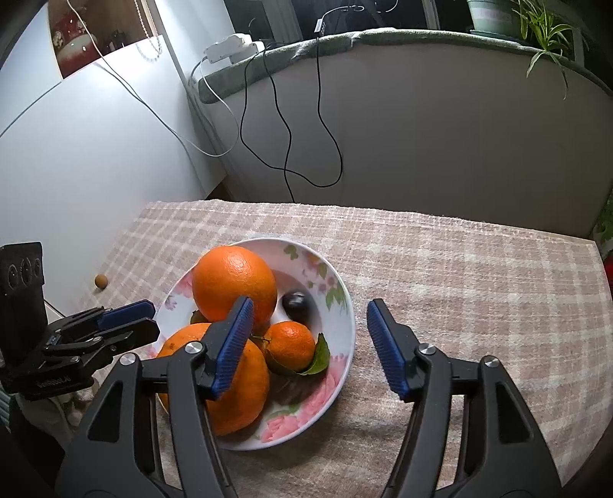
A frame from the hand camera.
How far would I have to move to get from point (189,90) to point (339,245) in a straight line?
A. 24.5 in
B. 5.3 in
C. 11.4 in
A.

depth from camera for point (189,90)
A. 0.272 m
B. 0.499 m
B.

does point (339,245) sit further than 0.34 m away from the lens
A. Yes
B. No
B.

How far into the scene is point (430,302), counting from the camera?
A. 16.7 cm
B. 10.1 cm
A.

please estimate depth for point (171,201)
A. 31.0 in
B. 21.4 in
B.

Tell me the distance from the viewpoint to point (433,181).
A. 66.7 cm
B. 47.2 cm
B.

